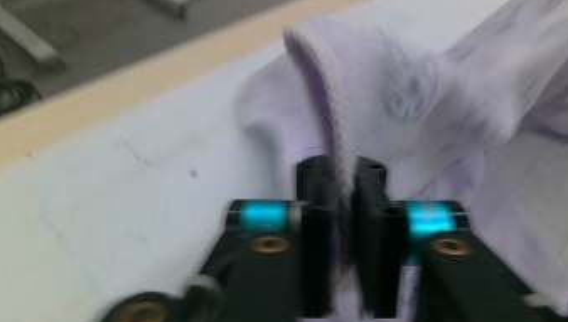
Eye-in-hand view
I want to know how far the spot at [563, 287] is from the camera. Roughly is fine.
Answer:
22 cm
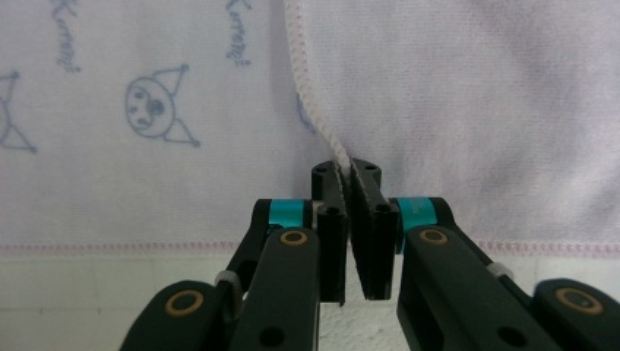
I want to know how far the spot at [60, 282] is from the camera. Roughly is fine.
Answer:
12 cm
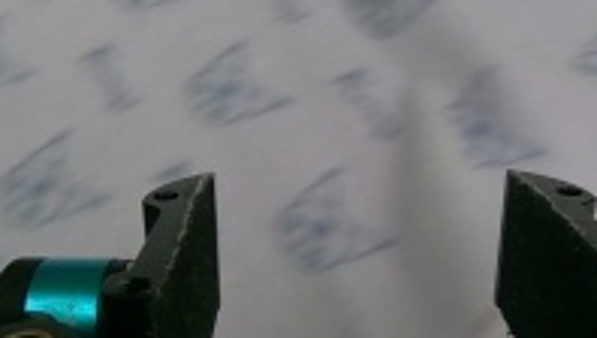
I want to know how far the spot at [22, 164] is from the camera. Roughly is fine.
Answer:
18 cm
